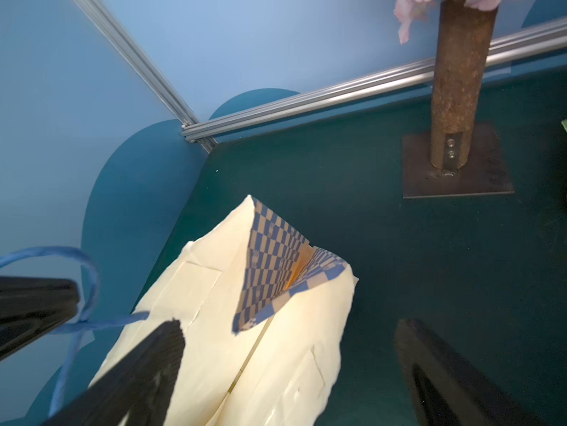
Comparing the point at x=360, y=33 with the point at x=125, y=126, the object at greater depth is the point at x=125, y=126.
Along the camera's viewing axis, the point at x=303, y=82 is 55.6 cm out.
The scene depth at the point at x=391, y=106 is 53.4 cm.
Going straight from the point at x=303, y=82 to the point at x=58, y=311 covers 57.1 cm.
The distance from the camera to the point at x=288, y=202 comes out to 52.7 cm.
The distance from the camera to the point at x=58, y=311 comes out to 13.0 cm.
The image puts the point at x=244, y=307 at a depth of 18.4 cm.
